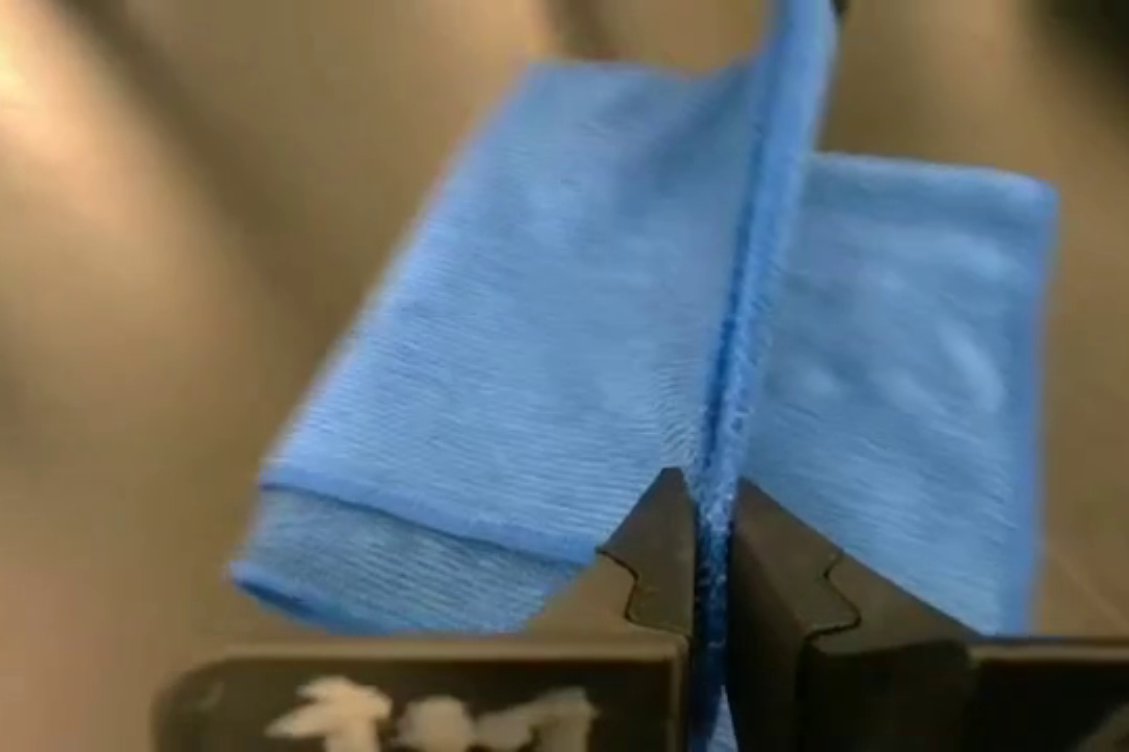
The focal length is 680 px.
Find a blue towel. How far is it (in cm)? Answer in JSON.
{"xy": [665, 274], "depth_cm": 18.1}
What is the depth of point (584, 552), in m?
0.144
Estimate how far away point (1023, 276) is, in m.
0.169
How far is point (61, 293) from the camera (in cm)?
20.9
